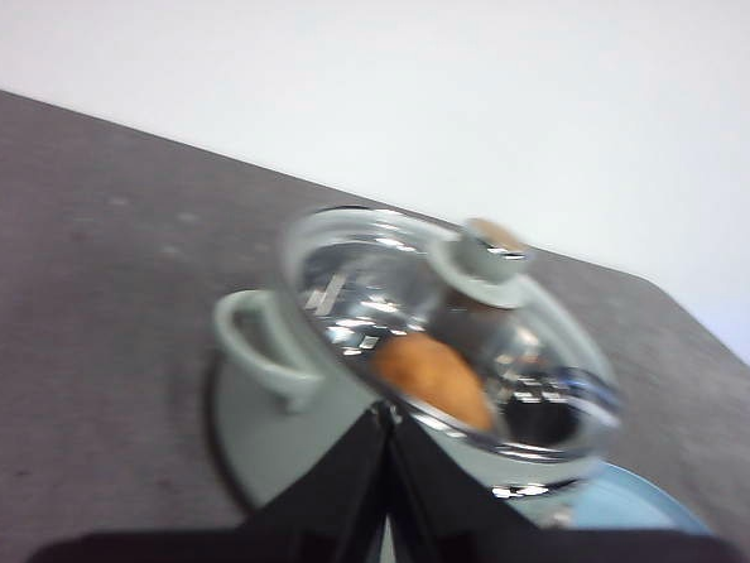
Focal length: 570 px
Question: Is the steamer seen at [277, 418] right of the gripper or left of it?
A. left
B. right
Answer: A

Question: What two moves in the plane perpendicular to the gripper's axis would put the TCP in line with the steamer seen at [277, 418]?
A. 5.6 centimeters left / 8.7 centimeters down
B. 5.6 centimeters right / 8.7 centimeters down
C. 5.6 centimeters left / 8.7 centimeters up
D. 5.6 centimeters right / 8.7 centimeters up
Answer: A

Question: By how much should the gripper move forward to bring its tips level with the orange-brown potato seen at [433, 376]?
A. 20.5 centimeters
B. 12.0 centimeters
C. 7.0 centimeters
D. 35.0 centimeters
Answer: A

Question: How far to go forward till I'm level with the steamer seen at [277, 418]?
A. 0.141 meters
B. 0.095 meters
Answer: A

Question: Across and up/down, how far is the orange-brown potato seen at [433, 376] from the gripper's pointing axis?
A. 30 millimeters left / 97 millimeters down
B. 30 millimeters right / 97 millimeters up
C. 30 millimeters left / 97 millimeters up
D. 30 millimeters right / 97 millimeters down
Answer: D

